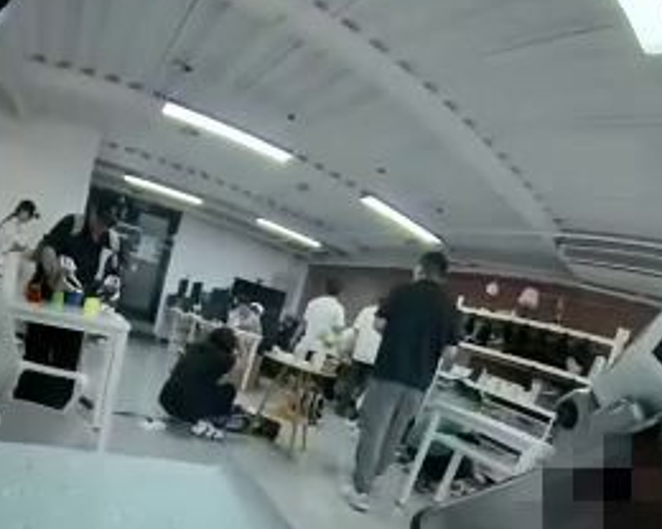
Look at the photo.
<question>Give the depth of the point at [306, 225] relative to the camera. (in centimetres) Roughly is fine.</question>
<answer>Around 556 centimetres</answer>
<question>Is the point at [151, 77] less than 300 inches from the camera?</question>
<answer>Yes</answer>
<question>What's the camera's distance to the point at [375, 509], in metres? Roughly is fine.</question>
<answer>Around 2.27 metres</answer>
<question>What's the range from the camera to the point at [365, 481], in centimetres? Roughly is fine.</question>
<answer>Around 229 centimetres</answer>
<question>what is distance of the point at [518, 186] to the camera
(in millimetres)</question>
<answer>Around 3636 millimetres</answer>
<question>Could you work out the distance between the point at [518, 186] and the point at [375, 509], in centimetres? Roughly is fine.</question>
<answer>Around 302 centimetres</answer>
